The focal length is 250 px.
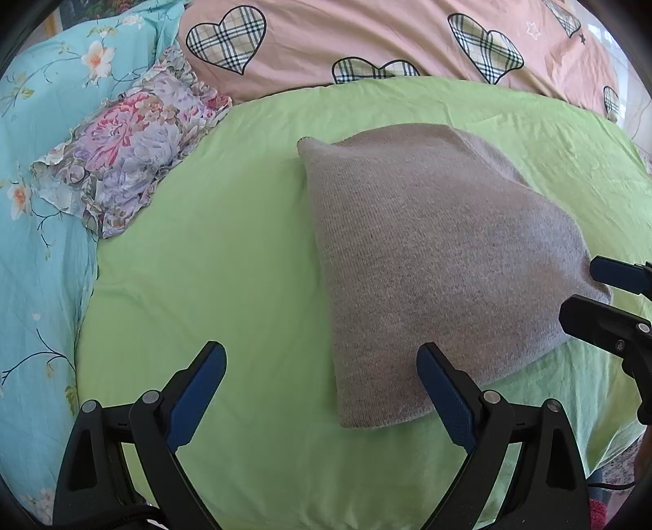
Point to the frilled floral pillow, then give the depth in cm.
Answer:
[126,142], 30.5 cm

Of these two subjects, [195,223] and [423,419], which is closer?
[423,419]

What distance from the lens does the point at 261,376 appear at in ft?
0.539

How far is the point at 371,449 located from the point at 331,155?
232 millimetres

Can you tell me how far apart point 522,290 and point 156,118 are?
60.7 cm

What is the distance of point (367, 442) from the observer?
0.412 ft

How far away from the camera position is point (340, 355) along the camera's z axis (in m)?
0.137

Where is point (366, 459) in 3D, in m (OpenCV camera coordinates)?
(0.027, 0.111, 0.119)

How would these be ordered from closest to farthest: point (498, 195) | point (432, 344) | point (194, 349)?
point (432, 344) → point (498, 195) → point (194, 349)

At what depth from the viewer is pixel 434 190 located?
159mm

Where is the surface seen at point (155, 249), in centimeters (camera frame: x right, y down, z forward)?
(-21.5, -3.1, 27.6)

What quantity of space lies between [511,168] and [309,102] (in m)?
0.400

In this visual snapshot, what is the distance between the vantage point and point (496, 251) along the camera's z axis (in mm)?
129

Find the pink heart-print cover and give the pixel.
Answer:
[366,36]

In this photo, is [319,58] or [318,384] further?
[319,58]

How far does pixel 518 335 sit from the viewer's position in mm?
108

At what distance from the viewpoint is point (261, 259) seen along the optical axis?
23.0cm

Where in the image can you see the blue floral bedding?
[36,285]

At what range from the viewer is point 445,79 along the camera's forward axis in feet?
1.296

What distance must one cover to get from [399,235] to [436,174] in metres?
0.075
